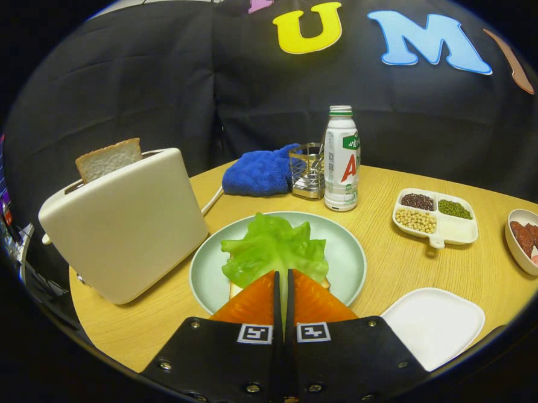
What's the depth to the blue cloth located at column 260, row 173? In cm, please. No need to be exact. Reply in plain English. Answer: The blue cloth located at column 260, row 173 sits 41cm from the camera.
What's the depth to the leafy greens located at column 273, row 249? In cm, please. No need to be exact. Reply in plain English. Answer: The leafy greens located at column 273, row 249 sits 17cm from the camera.
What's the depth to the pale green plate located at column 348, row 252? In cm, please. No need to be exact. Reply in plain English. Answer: The pale green plate located at column 348, row 252 sits 22cm from the camera.
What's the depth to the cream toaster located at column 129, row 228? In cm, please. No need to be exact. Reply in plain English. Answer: The cream toaster located at column 129, row 228 sits 16cm from the camera.
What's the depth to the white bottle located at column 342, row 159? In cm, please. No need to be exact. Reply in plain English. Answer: The white bottle located at column 342, row 159 sits 31cm from the camera.
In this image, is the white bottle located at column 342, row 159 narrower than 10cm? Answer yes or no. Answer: yes
